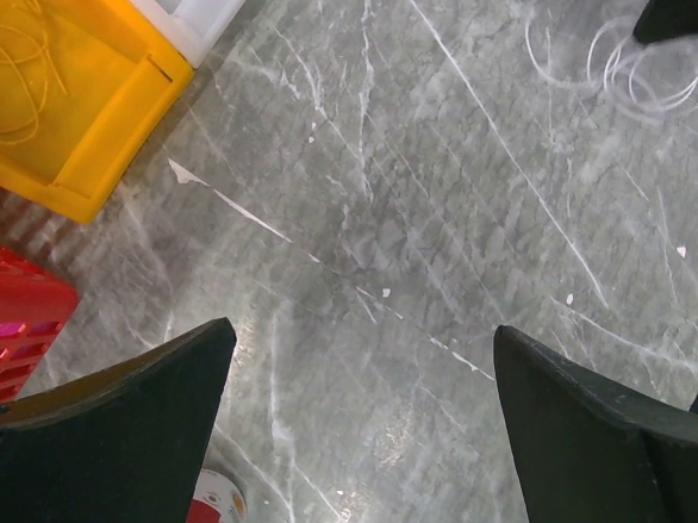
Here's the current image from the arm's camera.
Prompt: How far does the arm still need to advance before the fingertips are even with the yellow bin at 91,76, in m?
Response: 0.217 m

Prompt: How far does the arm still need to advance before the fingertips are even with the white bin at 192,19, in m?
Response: 0.221 m

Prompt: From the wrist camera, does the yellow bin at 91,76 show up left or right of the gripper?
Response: Left

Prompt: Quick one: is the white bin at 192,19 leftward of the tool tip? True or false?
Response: True

